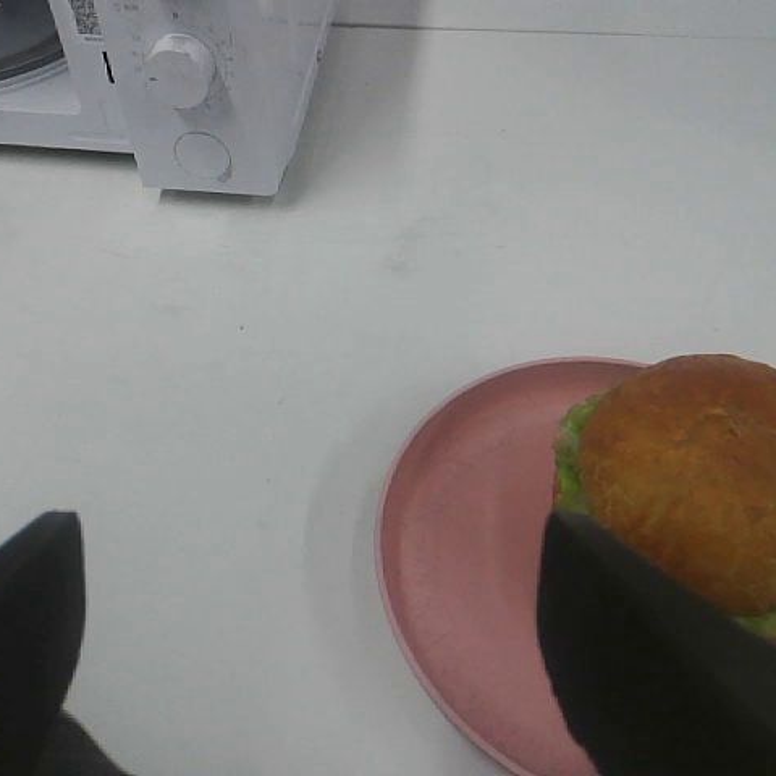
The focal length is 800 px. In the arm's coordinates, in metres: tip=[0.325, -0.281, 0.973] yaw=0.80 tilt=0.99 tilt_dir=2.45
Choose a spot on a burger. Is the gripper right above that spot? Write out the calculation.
Burger: at (708, 479)
Spot straight below the gripper: below the image
Error right in the image: about 0.116 m
Error up in the image: about 0.077 m
Image right, in the arm's axes = (cos(yaw), sin(yaw)) = (cos(0.80), sin(0.80)) = (0.697, 0.717)
Image up, in the arm's axes = (-sin(yaw), cos(yaw)) = (-0.717, 0.697)
Move = error right * image right + error up * image up = 0.116 * (0.697, 0.717) + 0.077 * (-0.717, 0.697) = (0.026, 0.137) m
Target = tip + move = (0.325, -0.281) + (0.026, 0.137) = (0.351, -0.144) m
Length of the move = sqrt(0.026^2 + 0.137^2) = 0.139 m
Lined up (within 0.02 m)? 0.139 >= 0.02, so no
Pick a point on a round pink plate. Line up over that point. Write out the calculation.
Round pink plate: at (476, 534)
Spot straight below the gripper: below the image
Error right in the image: about 0.053 m
Error up in the image: about 0.106 m
Image right, in the arm's axes = (cos(yaw), sin(yaw)) = (cos(0.80), sin(0.80)) = (0.697, 0.717)
Image up, in the arm's axes = (-sin(yaw), cos(yaw)) = (-0.717, 0.697)
Move = error right * image right + error up * image up = 0.053 * (0.697, 0.717) + 0.106 * (-0.717, 0.697) = (-0.039, 0.112) m
Target = tip + move = (0.325, -0.281) + (-0.039, 0.112) = (0.286, -0.169) m
Length of the move = sqrt((-0.039)^2 + 0.112^2) = 0.119 m
Lined up before the move (within 0.02 m)? 0.119 >= 0.02, so no
